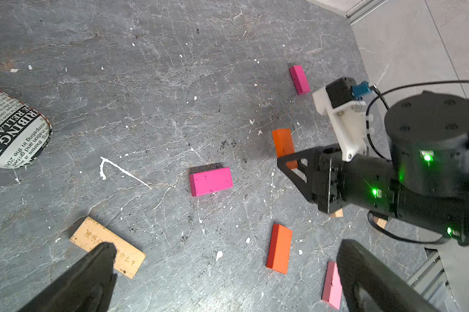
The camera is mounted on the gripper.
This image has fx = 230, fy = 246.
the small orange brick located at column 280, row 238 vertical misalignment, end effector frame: down by 22.2 centimetres
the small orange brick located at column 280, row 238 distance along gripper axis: 18.7 centimetres
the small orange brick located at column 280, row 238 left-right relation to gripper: right
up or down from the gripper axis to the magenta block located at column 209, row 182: down
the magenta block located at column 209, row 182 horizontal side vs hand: left
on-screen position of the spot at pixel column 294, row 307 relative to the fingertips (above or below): below
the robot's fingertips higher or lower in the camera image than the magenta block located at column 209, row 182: lower
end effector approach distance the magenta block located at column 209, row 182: 19.3 centimetres
